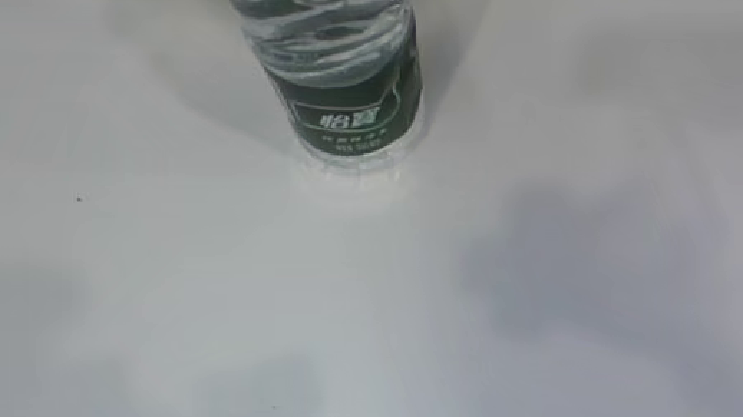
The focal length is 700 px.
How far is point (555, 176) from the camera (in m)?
0.329
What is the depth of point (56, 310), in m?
0.314
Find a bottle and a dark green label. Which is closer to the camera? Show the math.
Bottle: at (333, 37), depth ≈ 23.2 cm
Dark green label: at (346, 121), depth ≈ 27.4 cm
Comparison: 23.2 < 27.4
Answer: bottle
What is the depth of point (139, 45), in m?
0.349
